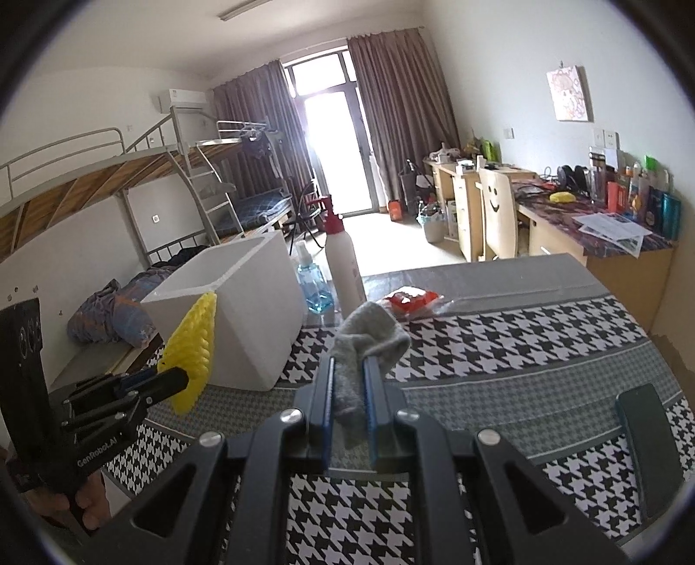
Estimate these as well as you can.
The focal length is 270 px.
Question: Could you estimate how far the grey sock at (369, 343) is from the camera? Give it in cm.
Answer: 12.8 cm.

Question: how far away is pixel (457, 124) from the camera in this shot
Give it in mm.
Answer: 2765 mm.

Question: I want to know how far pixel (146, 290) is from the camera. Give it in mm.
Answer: 1159 mm.

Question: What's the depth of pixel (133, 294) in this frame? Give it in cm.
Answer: 110.4 cm.

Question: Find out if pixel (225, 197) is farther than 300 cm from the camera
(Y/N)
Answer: N.

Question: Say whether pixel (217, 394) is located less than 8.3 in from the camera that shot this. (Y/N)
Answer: N.

